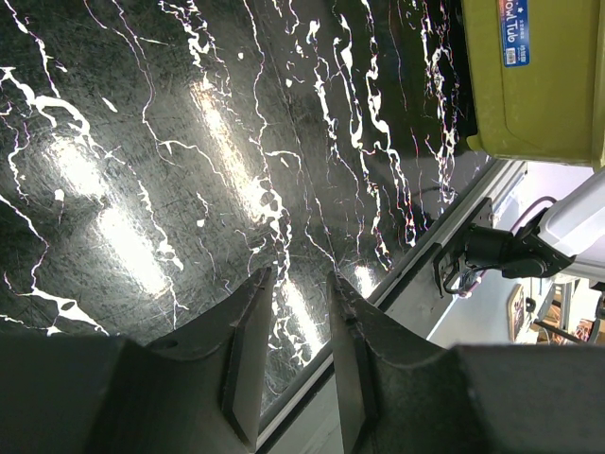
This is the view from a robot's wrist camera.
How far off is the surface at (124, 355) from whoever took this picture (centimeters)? It's 3.4 cm away.
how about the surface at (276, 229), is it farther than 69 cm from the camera No.
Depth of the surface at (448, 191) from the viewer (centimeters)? 54.1 cm, roughly.
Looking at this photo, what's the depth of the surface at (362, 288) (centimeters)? It's 42.8 cm away.
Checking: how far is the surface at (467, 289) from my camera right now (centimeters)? 63.0 cm.
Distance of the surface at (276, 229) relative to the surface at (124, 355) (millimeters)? Close to 287 mm.
